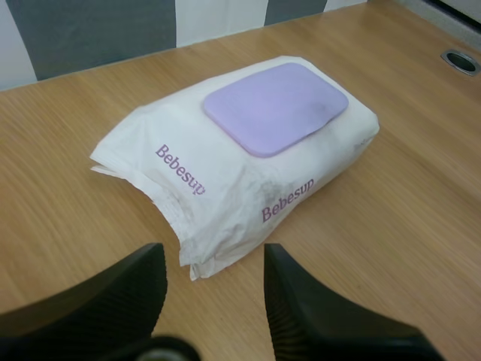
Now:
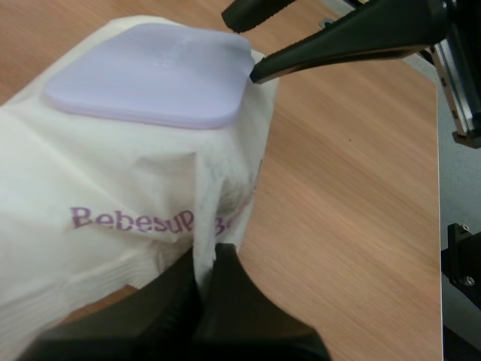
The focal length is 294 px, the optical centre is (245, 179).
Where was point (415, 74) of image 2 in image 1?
out of view
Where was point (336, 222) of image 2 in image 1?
[425, 235]
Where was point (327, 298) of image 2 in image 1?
[405, 290]
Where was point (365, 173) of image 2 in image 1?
[466, 199]
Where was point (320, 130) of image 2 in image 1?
[423, 154]
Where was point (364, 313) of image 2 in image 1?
[441, 314]
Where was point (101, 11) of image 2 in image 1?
[252, 51]
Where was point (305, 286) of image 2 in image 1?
[386, 276]
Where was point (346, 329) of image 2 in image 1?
[420, 320]
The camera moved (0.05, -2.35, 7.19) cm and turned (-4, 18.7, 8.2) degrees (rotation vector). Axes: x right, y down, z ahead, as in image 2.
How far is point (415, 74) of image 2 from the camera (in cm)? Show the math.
In image 1: out of view, so can't triangulate
Estimated depth ≈ 57.8 cm
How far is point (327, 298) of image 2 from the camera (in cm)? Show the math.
In image 1: (405, 290)
Lens distortion: small
With the camera's turn undone = (405, 290) rotated by (4, -18.7, -8.2) degrees = (305, 242)
Disparity in y = 242 − 298 = -56 px
Pixels from centre = 242 − 179 = 63 px
Depth = (focal length × move down − pixels from centre × move ahead) / disparity = (294 × (-2.35) − 63 × 7.19) / (-56) = (-690.9 − 452.97) / (-56) = -1143.87 / (-56) = 20.4 cm
